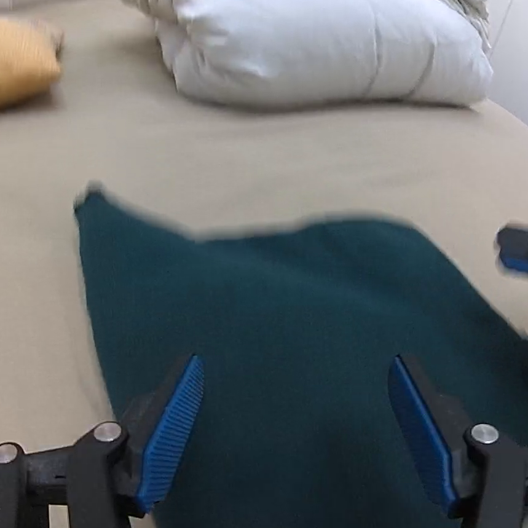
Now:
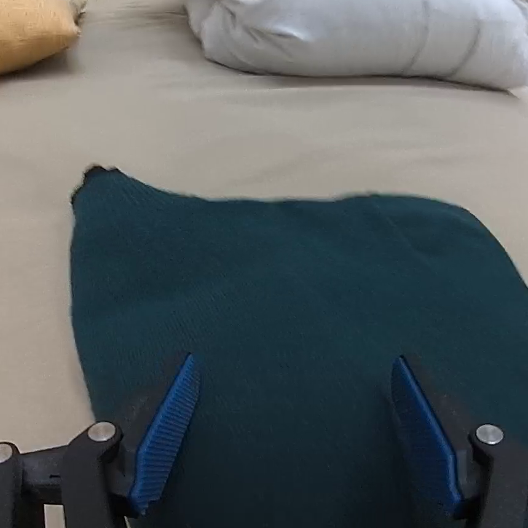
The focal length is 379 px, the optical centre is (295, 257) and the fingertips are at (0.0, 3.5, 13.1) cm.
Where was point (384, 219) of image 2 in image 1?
[343, 236]
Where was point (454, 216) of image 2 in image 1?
[405, 231]
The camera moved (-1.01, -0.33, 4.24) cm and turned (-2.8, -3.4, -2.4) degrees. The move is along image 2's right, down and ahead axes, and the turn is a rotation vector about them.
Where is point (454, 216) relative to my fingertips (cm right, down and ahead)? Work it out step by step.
Same point in image 1: (405, 231)
Lens distortion: too large to triangulate
Estimated depth ≈ 22.6 cm
Right of the camera ≈ 10.2 cm
Down from the camera ≈ -2.7 cm
From the fingertips = (right, down, depth) − fingertips = (10.2, -2.7, 22.6) − (0.0, 3.5, 13.1) = (10.2, -6.2, 9.5) cm
Between the fingers? no
